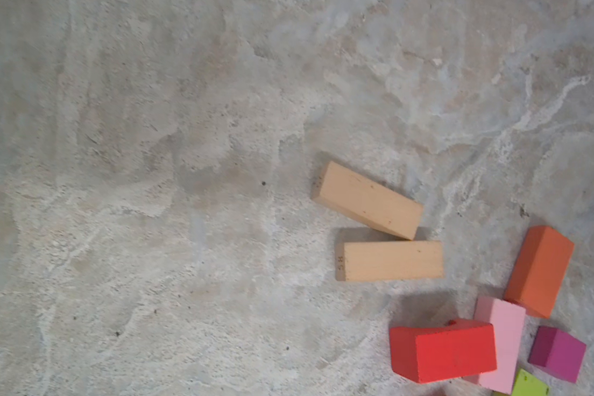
Question: Suppose the red block located at (451, 352) and the magenta cube located at (558, 349) swapped positions. From the camera's view, which side of the red block located at (451, 352) would the magenta cube located at (558, 349) sit on, right or left?
Answer: left

Question: After a horizontal flip of the picture, which one should I tell a viewer is the rightmost, the red block located at (451, 352) or the magenta cube located at (558, 349)?
Answer: the red block

